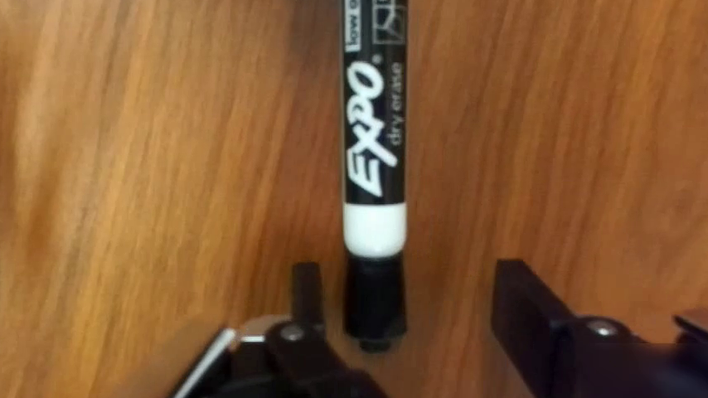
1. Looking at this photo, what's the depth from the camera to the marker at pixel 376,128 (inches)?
5.8 in.
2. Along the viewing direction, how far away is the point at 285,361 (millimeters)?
111 mm.
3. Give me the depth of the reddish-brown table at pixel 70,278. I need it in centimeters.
15.8 cm.
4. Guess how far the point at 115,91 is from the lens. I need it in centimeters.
15.3 cm.
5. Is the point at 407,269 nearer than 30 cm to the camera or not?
Yep.
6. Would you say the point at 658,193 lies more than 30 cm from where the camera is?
Nope.
